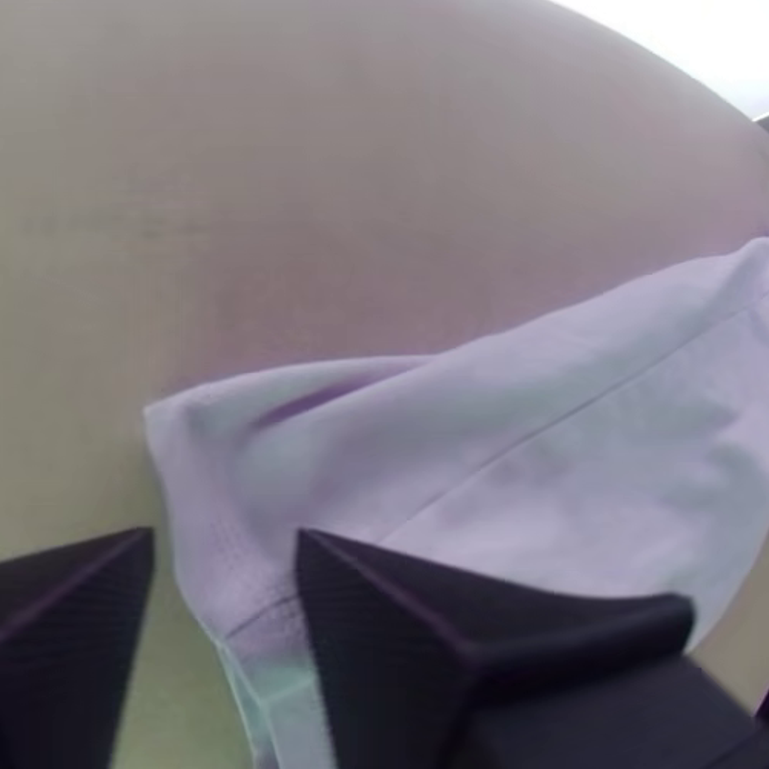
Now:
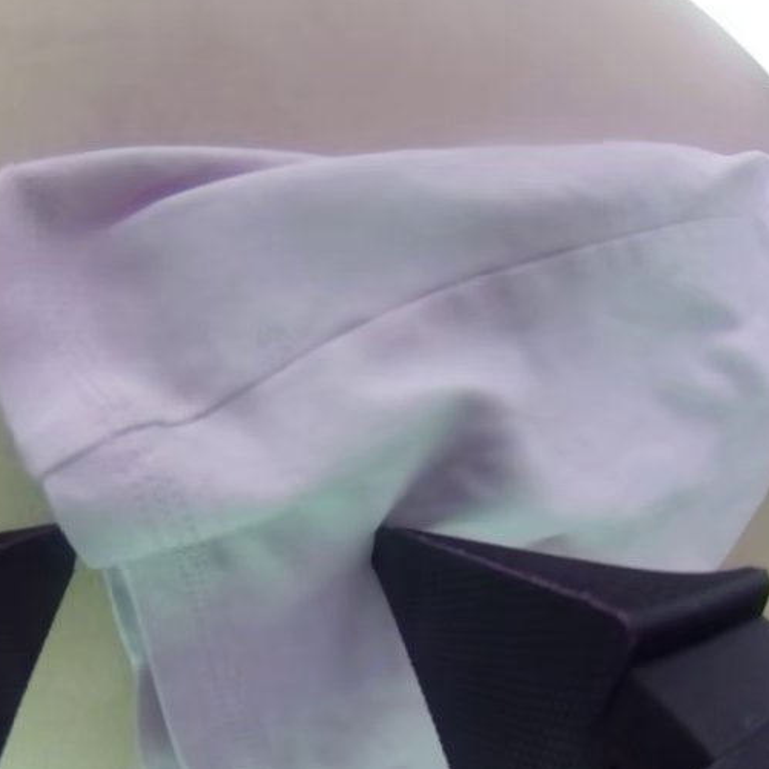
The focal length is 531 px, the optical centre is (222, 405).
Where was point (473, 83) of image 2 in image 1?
[514, 250]
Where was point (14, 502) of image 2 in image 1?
[166, 637]
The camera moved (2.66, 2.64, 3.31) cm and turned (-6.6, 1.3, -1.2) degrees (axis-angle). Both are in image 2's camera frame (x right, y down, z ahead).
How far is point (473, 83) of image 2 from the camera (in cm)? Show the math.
Same point in image 1: (514, 250)
Lens distortion: too large to triangulate
Depth ~ 12.9 cm
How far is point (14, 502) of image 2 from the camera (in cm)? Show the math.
Same point in image 1: (166, 637)
Lens distortion: too large to triangulate
Depth ~ 11.1 cm
